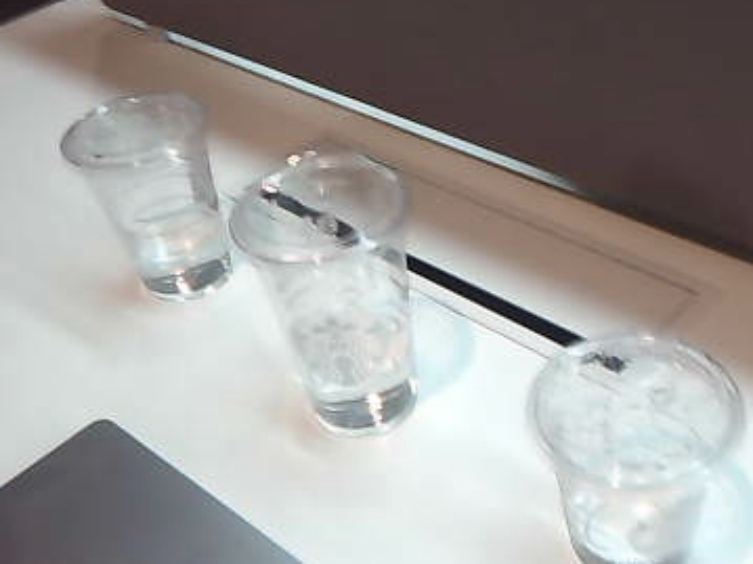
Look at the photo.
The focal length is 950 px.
**Question:** Which border of the frame, left or right, lies furthest from the smallest cup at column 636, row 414?
**Answer:** left

**Question:** Is a small leftward camera yaw a good way to centre the smallest cup?
**Answer:** no

